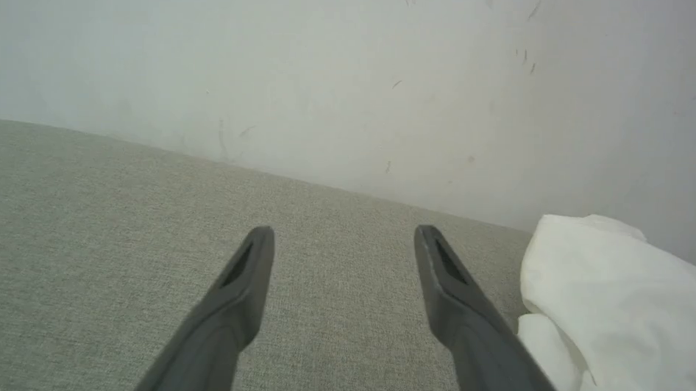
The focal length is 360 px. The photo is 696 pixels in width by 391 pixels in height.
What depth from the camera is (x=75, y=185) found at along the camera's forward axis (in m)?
0.317

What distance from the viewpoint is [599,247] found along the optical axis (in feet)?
0.816

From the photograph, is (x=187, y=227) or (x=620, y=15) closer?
(x=187, y=227)

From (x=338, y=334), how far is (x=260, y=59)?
396mm

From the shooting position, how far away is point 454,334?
79mm

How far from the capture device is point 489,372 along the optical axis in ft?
0.210

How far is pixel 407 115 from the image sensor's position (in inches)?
21.21

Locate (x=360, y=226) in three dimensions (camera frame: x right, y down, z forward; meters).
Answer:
(0.012, 0.032, 0.373)

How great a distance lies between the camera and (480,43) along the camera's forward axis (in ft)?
1.604

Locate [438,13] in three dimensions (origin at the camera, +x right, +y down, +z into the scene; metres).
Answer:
(0.119, -0.240, 0.470)

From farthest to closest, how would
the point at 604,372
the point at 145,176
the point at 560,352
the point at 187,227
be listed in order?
1. the point at 145,176
2. the point at 187,227
3. the point at 560,352
4. the point at 604,372

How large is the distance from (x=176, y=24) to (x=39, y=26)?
0.185m

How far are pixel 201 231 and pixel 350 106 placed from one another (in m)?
0.307

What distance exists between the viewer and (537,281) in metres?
0.254

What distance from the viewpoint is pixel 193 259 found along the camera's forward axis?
27.0cm

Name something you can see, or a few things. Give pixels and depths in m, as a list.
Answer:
- pale wall (405, 38): 0.486 m
- garment (638, 339): 0.200 m

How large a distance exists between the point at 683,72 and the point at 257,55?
61.9 cm

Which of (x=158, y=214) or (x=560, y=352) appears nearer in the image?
(x=560, y=352)
